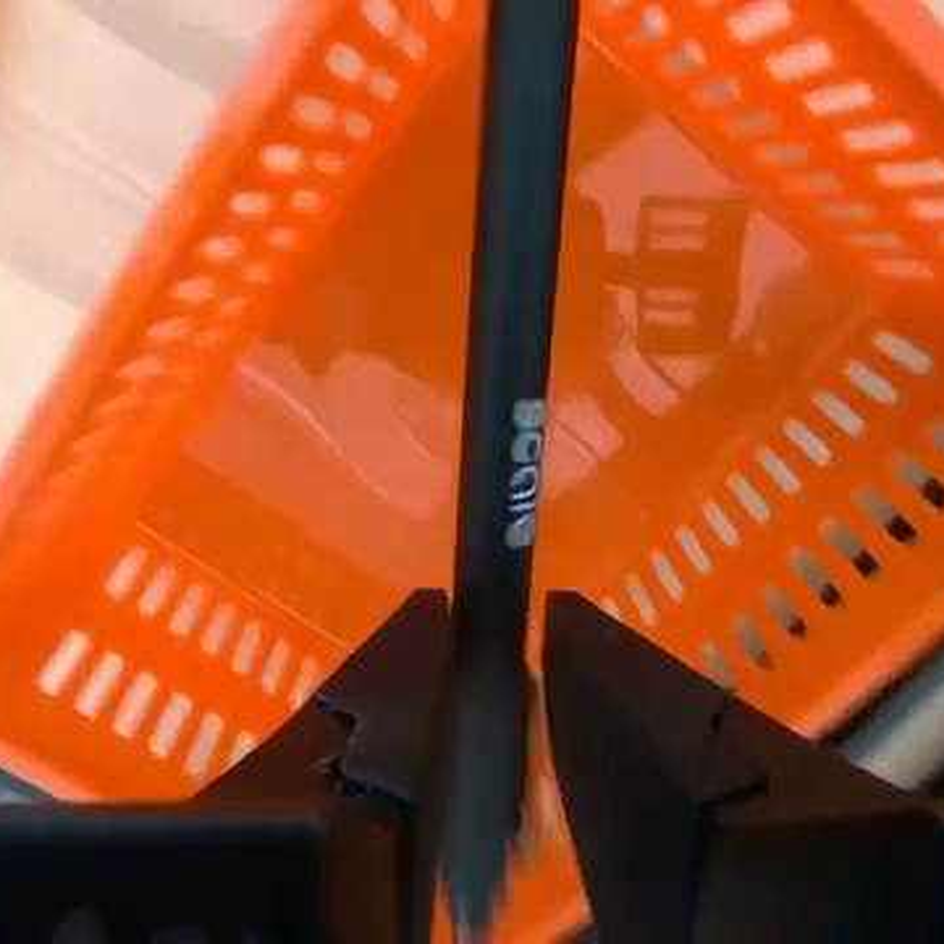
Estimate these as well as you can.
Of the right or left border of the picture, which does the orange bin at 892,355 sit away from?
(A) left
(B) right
A
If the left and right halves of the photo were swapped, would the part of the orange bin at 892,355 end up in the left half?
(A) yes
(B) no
A
